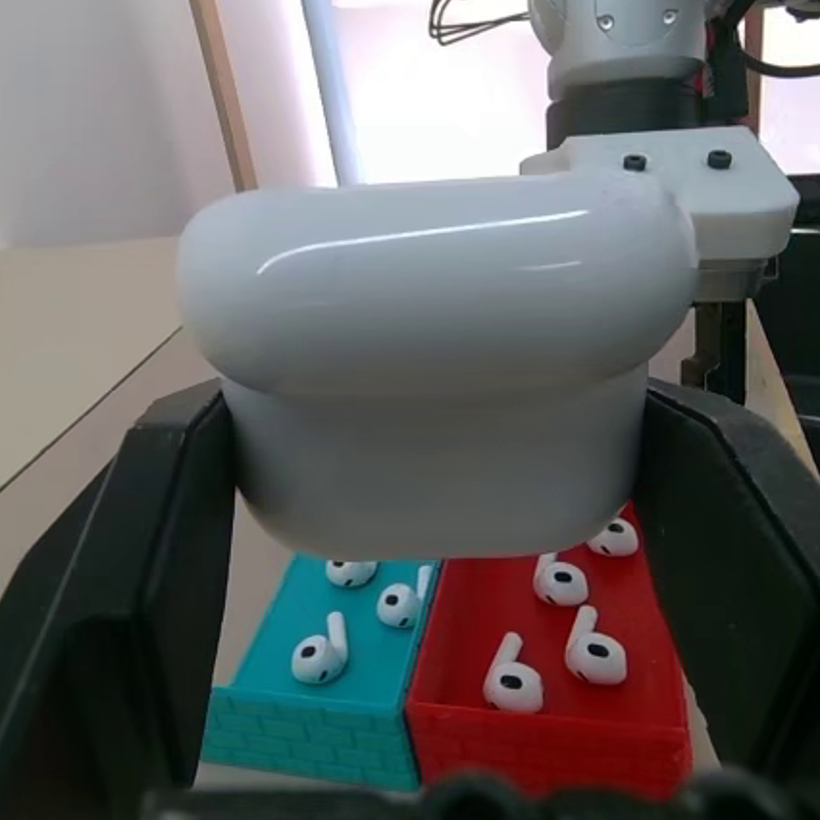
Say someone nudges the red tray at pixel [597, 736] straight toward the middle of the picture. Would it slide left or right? left
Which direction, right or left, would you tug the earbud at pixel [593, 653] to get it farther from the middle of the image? right
